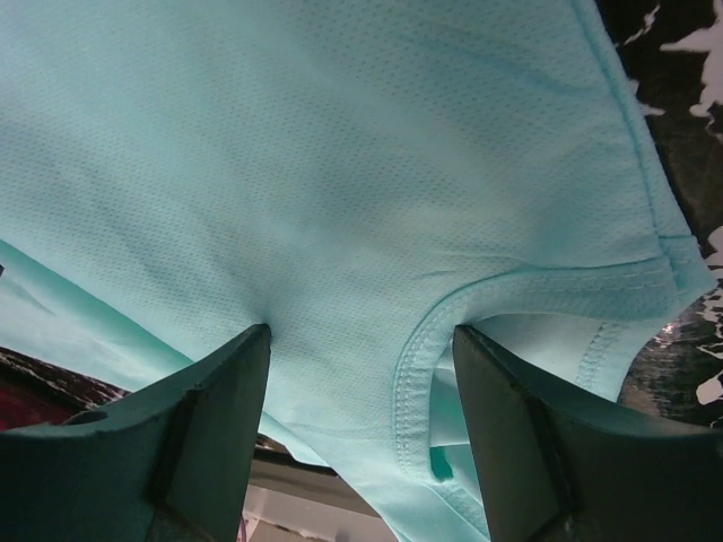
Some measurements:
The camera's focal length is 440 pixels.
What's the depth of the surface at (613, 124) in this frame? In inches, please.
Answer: 3.2 inches.
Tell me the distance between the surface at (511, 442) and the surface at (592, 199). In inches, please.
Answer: It comes to 2.1 inches.
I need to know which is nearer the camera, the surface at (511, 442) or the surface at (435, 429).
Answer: The surface at (511, 442), by the look of it.
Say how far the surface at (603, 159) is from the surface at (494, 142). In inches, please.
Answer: Estimated: 0.8 inches.
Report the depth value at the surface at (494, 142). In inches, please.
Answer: Around 3.5 inches.
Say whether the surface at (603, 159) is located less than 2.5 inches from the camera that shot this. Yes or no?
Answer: no
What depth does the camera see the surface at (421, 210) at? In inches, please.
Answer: The camera is 4.2 inches from the surface at (421, 210).
